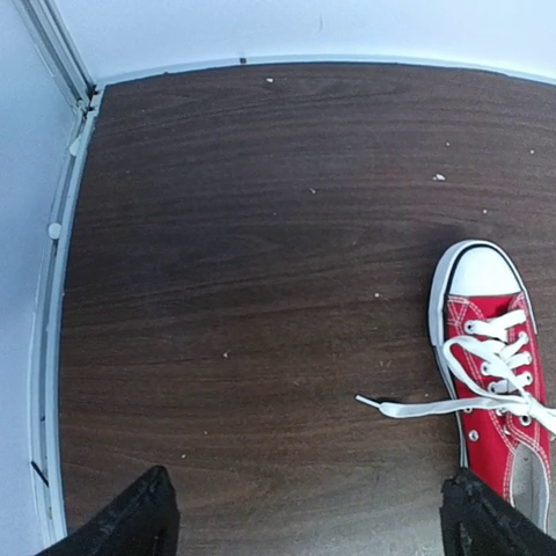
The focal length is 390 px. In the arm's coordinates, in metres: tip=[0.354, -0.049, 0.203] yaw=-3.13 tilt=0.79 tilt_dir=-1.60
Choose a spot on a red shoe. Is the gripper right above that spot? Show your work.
Red shoe: at (482, 321)
Spot straight below the gripper: (299, 453)
Error right in the picture ≈ 0.130 m
Error up in the picture ≈ 0.089 m
Picture right, in the arm's axes = (cos(yaw), sin(yaw)) = (cos(-3.13), sin(-3.13)) = (-1.000, -0.012)
Picture up, in the arm's axes = (-sin(yaw), cos(yaw)) = (0.012, -1.000)
Move = error right × picture right + error up × picture up = 0.130 × (-1.000, -0.012) + 0.089 × (0.012, -1.000) = (-0.129, -0.091) m
Goal = tip + move = (0.354, -0.049) + (-0.129, -0.091) = (0.225, -0.140) m
Distance to move = √((-0.129)² + (-0.091)²) = 0.158 m
Lined up (within 0.02 m)? 0.158 ≥ 0.02, so no
